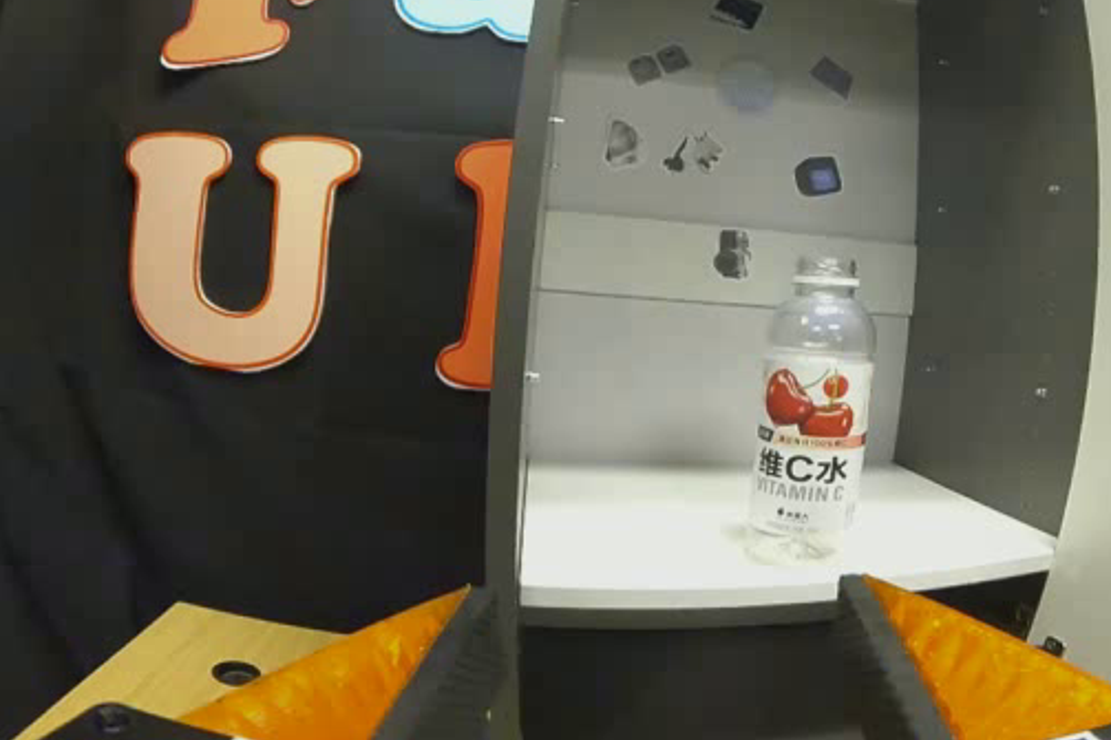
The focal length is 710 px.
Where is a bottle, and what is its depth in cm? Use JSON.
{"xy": [818, 334], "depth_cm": 38.2}
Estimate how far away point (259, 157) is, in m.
0.719
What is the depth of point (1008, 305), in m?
0.491
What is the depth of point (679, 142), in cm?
63.0
